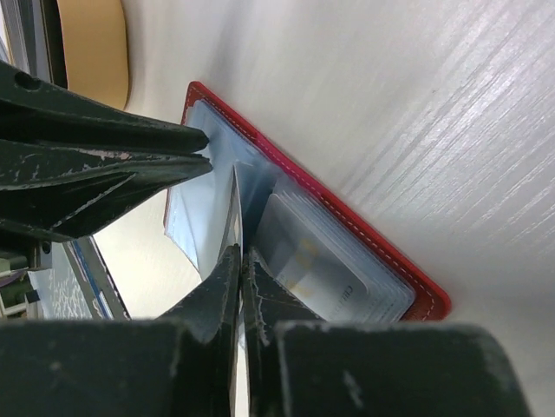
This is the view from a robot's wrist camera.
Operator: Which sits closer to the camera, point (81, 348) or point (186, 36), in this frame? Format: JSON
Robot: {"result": "point (81, 348)"}
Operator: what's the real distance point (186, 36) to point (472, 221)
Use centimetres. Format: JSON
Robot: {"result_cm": 16.0}
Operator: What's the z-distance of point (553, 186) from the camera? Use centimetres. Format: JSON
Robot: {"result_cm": 9.5}
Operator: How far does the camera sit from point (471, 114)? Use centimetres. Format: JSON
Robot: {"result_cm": 10.4}
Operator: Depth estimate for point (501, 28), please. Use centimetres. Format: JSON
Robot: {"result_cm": 9.5}
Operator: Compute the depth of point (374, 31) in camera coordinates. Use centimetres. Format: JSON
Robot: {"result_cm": 11.9}
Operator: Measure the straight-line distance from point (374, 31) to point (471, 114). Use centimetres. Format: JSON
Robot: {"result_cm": 3.9}
